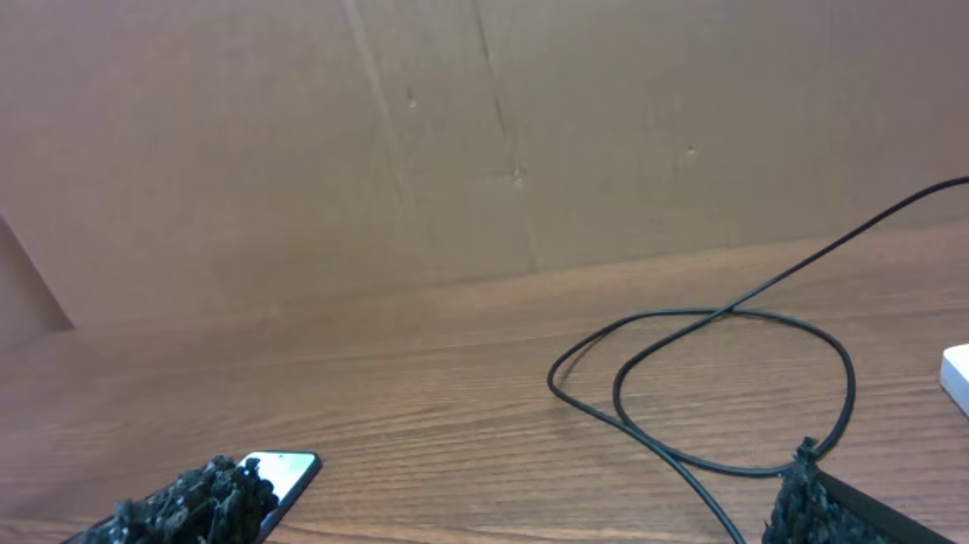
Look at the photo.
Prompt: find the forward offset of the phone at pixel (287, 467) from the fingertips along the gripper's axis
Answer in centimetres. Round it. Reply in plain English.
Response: 24 cm.

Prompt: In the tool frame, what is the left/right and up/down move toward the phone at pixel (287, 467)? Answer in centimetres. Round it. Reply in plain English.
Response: In gripper coordinates, pointing the fingers straight at the phone at pixel (287, 467) calls for a shift of 18 cm left and 22 cm down.

